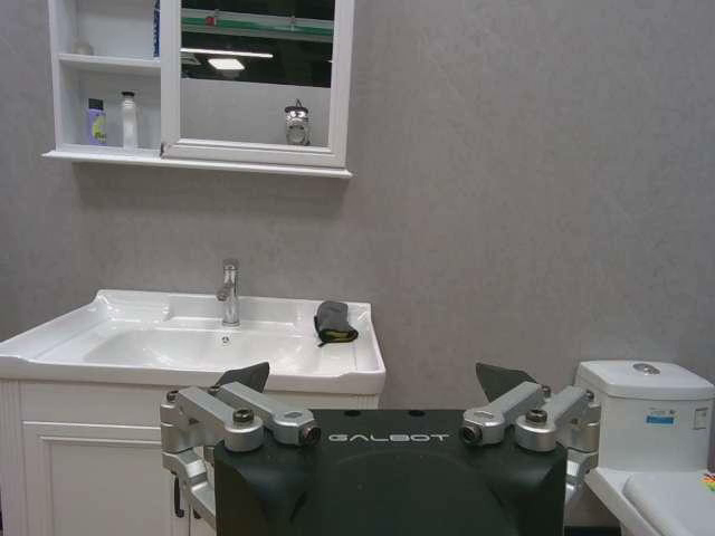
I want to know how far the white washbasin is from the dark towel.
=> 611 mm
Tell me how wide the dark towel is.
=> 95 mm
